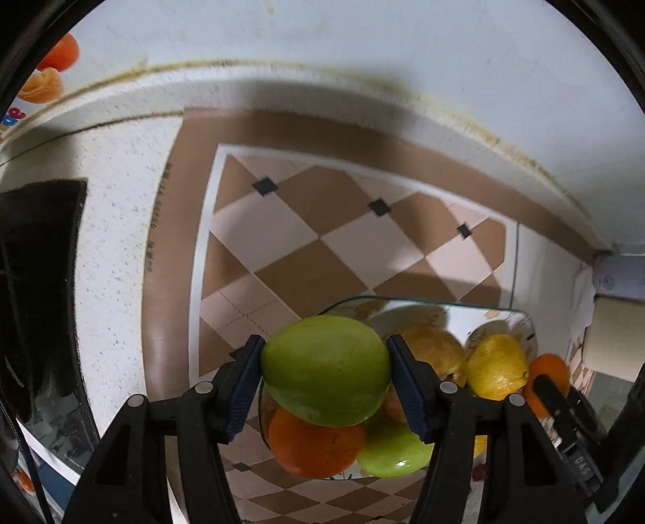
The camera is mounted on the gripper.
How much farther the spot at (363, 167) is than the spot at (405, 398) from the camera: 8.9 cm.
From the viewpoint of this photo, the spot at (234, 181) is 15.6 cm away.
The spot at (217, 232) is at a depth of 15.6 cm.
